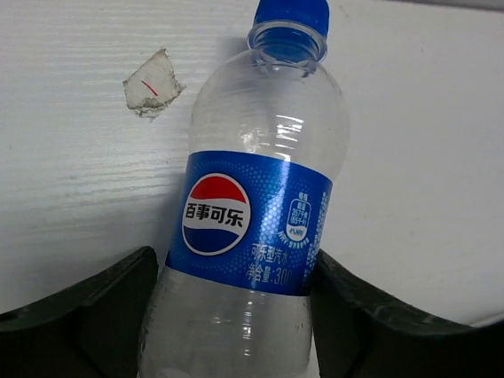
How far do the arm's fingertips sit from the blue-labelled bottle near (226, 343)?
[1] 3 centimeters
[2] 5 centimeters
[2]
